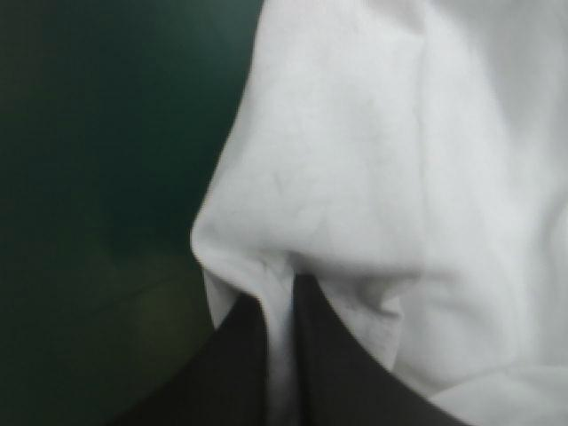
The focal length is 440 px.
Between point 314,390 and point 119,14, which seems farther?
point 119,14

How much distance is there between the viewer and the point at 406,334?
0.398ft

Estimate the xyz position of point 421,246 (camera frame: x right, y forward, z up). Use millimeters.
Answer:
(37, 115, -14)

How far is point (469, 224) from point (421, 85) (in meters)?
0.040

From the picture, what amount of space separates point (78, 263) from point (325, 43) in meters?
0.088

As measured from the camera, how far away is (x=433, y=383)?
12.5 cm

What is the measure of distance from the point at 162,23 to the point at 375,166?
0.208 ft

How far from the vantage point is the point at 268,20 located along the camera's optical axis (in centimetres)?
10.6

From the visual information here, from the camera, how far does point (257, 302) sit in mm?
98

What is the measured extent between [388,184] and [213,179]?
4.5 cm

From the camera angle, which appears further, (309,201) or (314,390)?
(309,201)

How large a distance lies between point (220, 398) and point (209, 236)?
0.050m

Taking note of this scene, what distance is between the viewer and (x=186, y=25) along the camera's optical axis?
0.352 feet

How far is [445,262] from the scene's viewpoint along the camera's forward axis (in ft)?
0.385

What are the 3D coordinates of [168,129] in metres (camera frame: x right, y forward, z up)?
(-0.029, 0.113, 0.016)

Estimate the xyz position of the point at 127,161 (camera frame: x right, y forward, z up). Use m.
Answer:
(-0.040, 0.115, 0.008)

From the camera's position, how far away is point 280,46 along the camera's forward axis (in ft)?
0.346

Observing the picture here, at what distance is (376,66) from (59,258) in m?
0.098

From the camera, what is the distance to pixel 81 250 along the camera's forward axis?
12.1 cm

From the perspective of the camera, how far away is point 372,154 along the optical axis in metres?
0.113
